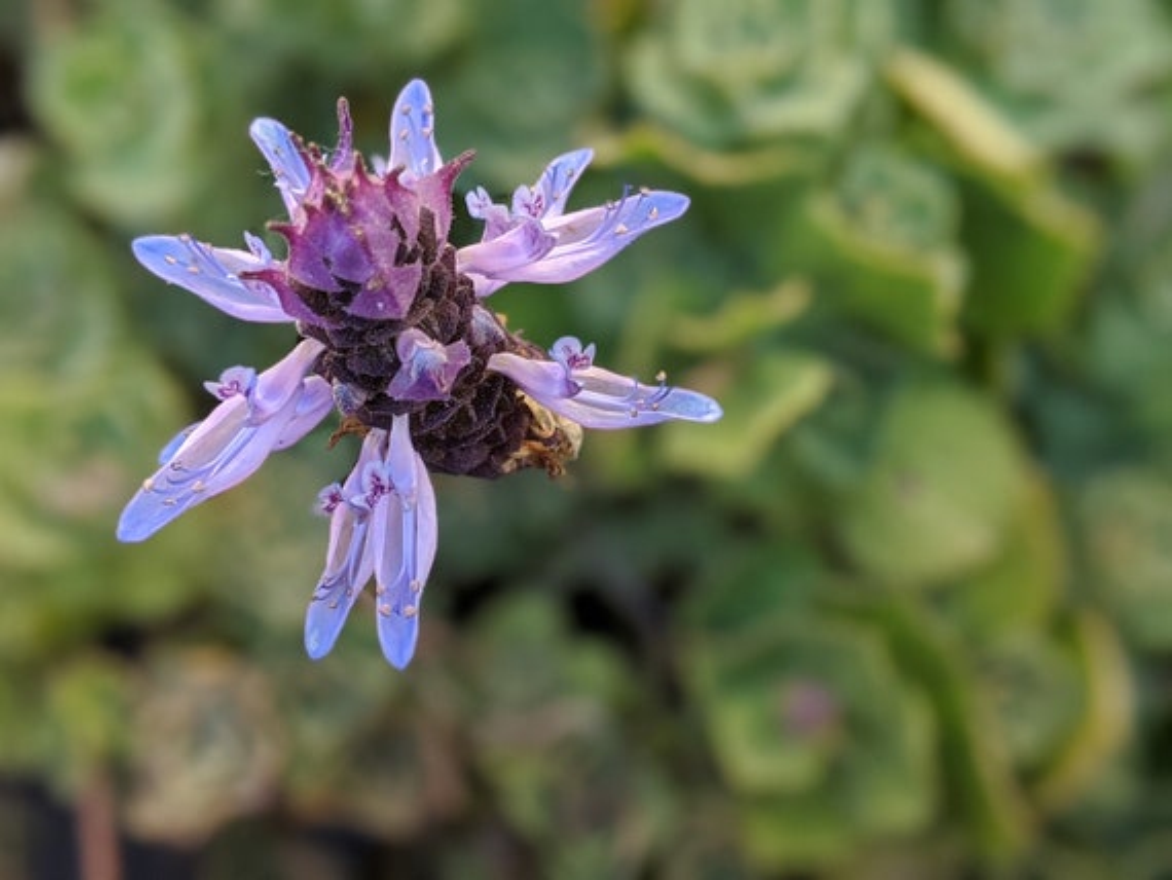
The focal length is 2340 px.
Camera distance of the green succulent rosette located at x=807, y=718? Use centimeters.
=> Around 36.0 centimeters.
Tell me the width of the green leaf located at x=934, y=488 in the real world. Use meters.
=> Around 0.032 meters.
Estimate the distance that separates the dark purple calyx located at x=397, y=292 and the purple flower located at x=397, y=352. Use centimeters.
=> Around 0.8 centimeters.
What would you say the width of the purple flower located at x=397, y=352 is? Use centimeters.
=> Around 5.3 centimeters.
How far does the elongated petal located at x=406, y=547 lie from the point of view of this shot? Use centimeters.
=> Around 21.7 centimeters.
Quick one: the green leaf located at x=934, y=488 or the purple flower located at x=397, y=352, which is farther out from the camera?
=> The green leaf.
